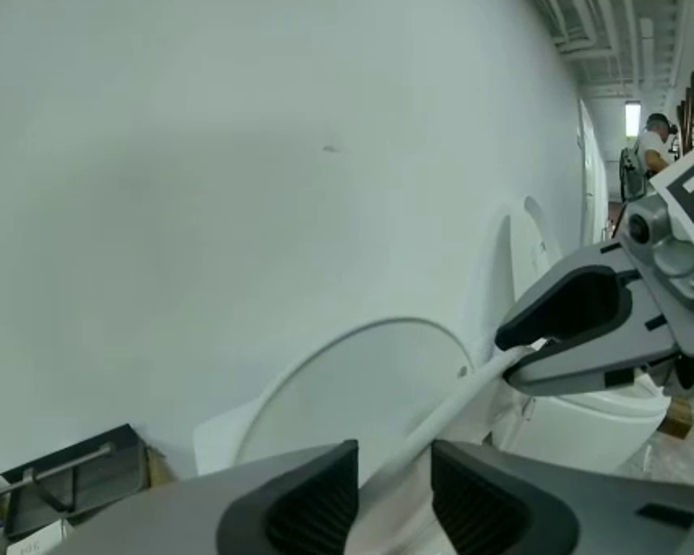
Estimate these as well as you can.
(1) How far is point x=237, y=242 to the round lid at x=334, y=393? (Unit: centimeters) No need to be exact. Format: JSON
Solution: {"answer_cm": 27}
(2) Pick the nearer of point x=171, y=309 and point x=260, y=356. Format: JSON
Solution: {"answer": "point x=171, y=309"}
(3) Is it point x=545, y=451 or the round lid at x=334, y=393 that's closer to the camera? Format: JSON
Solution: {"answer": "round lid at x=334, y=393"}
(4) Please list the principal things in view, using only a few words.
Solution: Toilets, gripper jaws, white wall, dark tray, person
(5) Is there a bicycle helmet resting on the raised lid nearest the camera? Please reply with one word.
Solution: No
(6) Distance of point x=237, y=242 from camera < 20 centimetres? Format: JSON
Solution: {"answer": false}
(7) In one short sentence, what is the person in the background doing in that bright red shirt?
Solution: The shirt of the person in the background is white, not bright red.
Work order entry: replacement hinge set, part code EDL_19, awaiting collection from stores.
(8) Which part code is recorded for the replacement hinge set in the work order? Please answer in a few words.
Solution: Part code EDL_19
